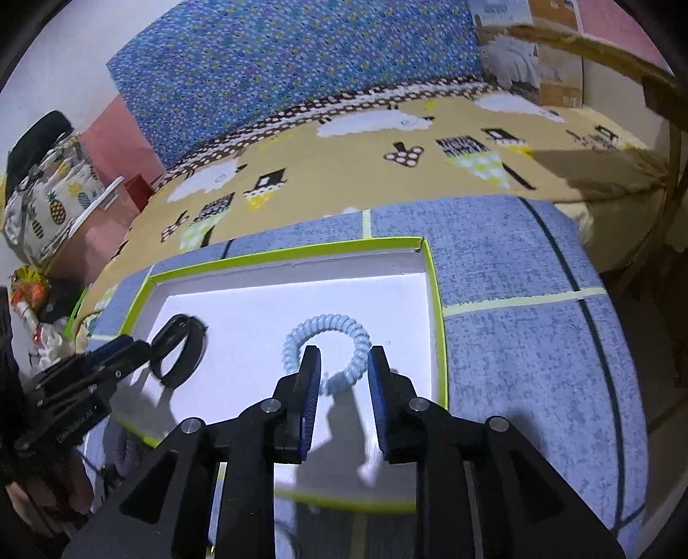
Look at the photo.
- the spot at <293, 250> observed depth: 18.9 cm
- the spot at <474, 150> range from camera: 41.7 cm
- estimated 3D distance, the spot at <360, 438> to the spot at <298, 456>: 7.5 cm
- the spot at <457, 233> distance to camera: 19.8 cm
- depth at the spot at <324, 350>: 16.4 cm
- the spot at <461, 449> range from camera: 6.0 cm
